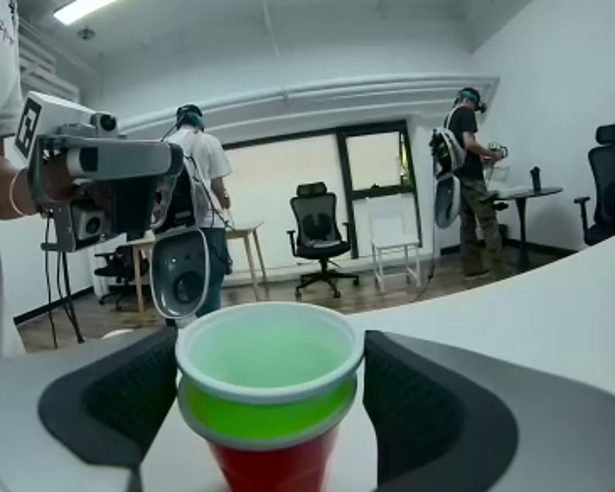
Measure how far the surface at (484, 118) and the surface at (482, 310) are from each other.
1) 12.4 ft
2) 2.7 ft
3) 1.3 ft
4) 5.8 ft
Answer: 1) 12.4 ft
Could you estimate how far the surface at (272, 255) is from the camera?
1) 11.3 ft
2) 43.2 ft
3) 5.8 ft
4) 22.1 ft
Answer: 1) 11.3 ft
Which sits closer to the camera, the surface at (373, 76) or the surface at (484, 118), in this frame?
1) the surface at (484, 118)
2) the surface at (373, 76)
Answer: 2) the surface at (373, 76)
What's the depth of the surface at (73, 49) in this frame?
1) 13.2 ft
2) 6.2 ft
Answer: 2) 6.2 ft
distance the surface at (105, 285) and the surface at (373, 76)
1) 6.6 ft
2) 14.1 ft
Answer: 2) 14.1 ft
